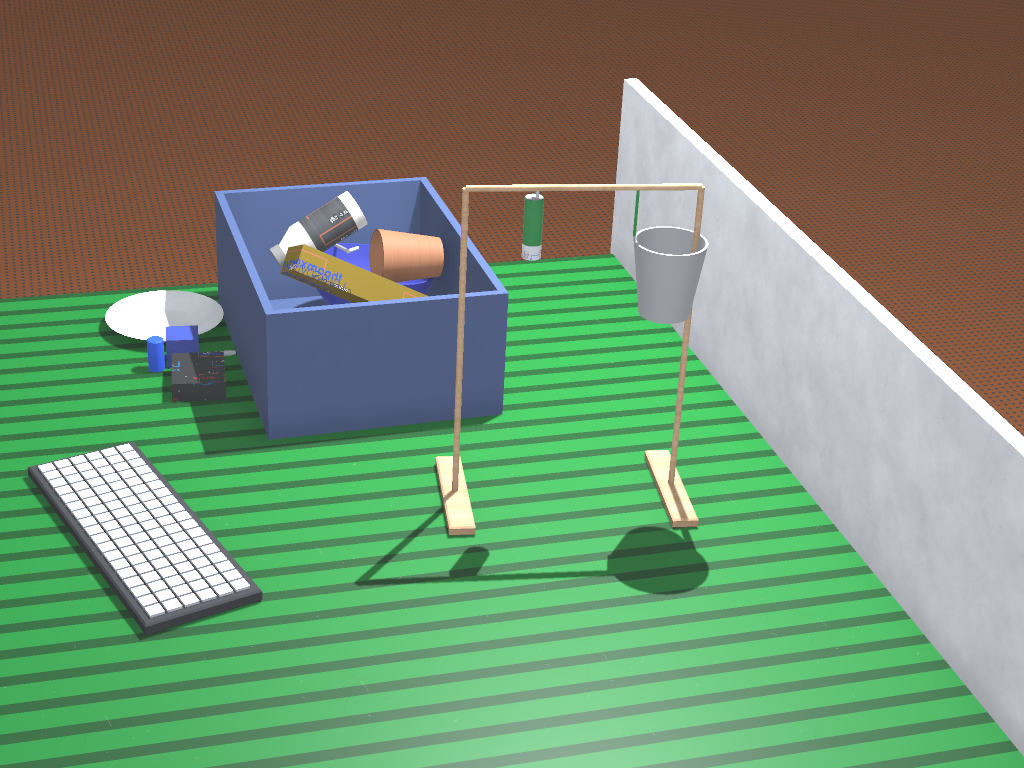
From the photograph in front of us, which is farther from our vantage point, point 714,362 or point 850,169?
point 850,169

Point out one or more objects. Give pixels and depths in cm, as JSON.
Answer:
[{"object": "battery", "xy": [532, 227], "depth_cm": 186.7}, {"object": "cylinder", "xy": [155, 354], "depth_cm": 225.4}]

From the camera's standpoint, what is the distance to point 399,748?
5.336ft

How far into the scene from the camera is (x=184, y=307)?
242.7 centimetres

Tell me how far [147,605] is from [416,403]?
0.503m

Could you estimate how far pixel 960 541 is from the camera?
5.698 ft

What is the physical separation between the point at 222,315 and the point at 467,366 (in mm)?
415

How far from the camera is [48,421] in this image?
2141 millimetres

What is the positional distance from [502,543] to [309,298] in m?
0.676

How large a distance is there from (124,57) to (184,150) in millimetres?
867

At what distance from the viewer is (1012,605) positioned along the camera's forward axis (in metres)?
1.653

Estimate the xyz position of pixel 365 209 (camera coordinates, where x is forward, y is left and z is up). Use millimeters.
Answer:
(2450, 207, 247)

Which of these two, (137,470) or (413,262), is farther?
(413,262)

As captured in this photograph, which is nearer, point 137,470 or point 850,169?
point 137,470

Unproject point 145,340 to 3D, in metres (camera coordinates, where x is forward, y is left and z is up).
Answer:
(2.348, 0.496, 0.059)

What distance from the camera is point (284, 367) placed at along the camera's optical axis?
6.845 feet

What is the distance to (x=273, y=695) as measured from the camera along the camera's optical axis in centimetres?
168.7

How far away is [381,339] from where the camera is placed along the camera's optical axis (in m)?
2.108
